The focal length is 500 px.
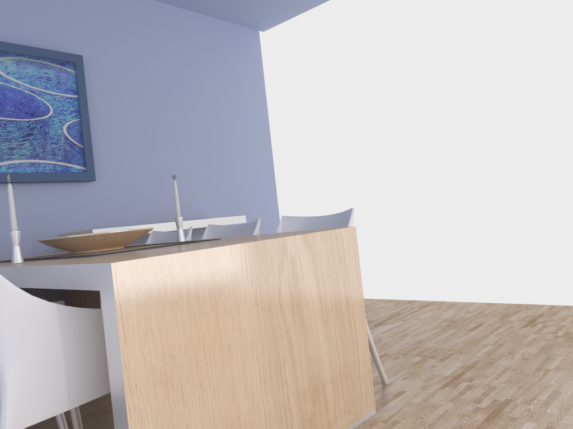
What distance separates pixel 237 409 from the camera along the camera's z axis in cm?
140

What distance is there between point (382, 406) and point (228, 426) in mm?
808

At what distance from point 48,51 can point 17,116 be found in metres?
0.52

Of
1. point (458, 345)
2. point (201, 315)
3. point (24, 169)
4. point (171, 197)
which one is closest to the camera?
point (201, 315)

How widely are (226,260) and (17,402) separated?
603 millimetres

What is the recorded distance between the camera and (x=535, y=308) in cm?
330

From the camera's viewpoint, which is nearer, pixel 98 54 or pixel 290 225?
pixel 290 225

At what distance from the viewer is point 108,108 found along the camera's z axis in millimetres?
3730

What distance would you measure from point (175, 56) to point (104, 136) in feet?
3.37

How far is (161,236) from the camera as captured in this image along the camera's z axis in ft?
10.6

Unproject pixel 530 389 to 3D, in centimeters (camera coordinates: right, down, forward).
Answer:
(96, 69, 196)

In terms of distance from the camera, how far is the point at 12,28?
3.28 metres

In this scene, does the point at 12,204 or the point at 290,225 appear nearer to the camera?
the point at 12,204

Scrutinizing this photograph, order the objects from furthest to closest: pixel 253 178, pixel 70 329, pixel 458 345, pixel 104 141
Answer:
1. pixel 253 178
2. pixel 104 141
3. pixel 458 345
4. pixel 70 329

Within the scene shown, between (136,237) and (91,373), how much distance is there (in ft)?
3.32

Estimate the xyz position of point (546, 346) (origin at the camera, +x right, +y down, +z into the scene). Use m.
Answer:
(1.30, 0.66, 2.48)

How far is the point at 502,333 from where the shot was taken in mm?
2790

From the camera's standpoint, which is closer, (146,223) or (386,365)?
(386,365)

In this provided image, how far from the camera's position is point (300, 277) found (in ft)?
5.38

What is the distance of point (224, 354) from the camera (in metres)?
1.38

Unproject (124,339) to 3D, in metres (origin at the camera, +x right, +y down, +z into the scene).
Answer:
(-0.38, 0.29, 1.17)

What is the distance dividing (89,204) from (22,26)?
49.8 inches

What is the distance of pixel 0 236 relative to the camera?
123 inches
